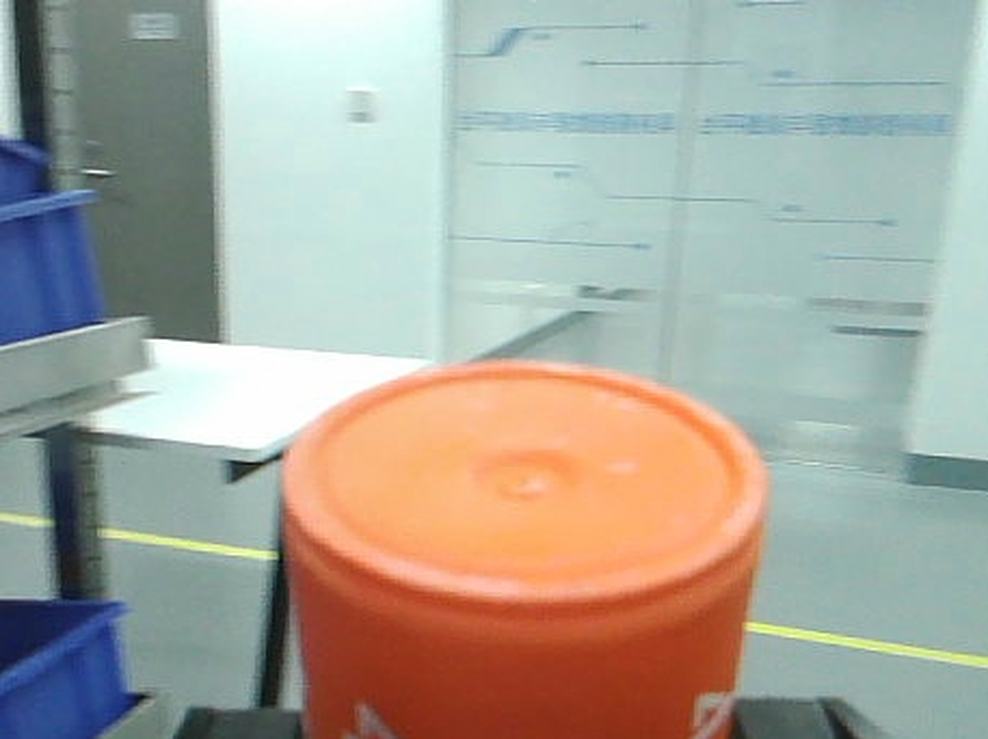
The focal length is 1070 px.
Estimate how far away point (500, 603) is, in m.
0.076
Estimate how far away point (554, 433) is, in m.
0.097
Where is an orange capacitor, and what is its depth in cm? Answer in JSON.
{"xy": [519, 692], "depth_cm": 7.9}
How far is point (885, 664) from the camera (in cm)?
259.8
